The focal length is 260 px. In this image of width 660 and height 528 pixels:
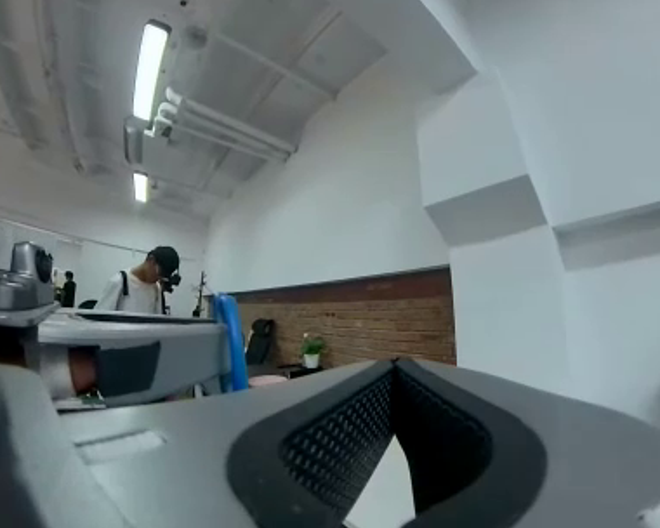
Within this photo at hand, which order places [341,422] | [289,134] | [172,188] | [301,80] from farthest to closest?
[172,188] > [289,134] > [301,80] > [341,422]

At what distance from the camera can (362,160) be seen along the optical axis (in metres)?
1.656

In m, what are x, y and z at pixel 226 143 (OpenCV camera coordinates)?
(-1.148, -1.238, 2.646)

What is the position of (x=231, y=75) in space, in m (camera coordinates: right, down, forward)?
(-1.040, -1.747, 2.179)

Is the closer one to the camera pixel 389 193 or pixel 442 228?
pixel 442 228

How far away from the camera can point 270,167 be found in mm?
3160

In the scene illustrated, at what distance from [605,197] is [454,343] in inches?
35.30

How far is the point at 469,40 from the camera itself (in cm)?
85.4

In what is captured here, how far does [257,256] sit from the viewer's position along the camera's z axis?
2983mm

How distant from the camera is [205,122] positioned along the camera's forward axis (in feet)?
7.453

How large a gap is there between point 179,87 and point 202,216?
12.344 ft

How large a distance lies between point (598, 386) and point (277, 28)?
289.4cm

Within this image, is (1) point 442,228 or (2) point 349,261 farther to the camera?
(2) point 349,261

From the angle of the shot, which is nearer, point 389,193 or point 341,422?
point 341,422

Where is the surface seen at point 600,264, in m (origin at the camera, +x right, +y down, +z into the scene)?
(0.945, 0.035, 0.623)

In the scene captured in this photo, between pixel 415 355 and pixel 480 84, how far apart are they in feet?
4.339

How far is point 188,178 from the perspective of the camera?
4.202 metres

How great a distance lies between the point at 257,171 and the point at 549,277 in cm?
362.0

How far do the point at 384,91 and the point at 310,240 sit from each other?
1242 mm

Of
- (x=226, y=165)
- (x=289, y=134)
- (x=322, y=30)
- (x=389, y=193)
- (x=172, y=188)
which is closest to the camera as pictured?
(x=389, y=193)

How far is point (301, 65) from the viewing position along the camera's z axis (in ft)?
6.184

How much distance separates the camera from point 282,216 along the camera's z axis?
2.591 metres

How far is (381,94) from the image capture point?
1.591 metres
